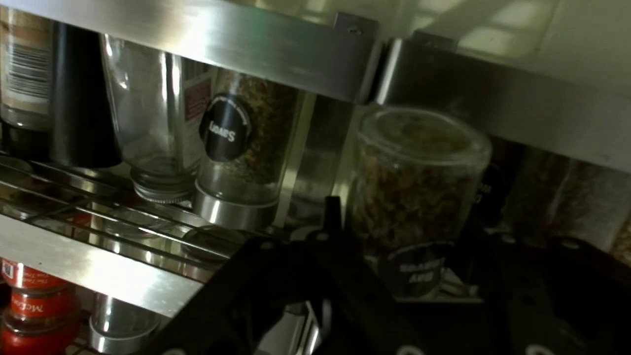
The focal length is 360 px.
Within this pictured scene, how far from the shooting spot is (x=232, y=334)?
83mm

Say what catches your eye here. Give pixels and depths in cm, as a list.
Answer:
- shelf rail (281,49): 13.7 cm
- Savory jar (246,138): 16.1 cm
- spice bottle (414,197): 12.0 cm

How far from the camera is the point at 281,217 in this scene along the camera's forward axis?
0.811 ft

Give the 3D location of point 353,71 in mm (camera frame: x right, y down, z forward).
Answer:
(13, -40, 135)

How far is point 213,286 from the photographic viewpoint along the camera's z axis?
9.7cm

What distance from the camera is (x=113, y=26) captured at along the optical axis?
0.480 feet

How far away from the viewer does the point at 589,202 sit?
0.16 metres

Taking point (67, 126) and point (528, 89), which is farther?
point (67, 126)

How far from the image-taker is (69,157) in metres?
0.20

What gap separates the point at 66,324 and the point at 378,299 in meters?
0.26

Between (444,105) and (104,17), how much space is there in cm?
13.9

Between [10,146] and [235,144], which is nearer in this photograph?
[235,144]

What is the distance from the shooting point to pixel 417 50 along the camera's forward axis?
0.13m

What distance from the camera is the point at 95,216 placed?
22.0 cm

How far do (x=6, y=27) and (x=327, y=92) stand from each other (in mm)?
188

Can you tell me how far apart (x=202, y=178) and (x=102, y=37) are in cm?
8.1

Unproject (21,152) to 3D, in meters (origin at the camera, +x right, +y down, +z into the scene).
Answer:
(-0.180, -0.016, 0.219)

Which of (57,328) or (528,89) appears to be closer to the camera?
(528,89)
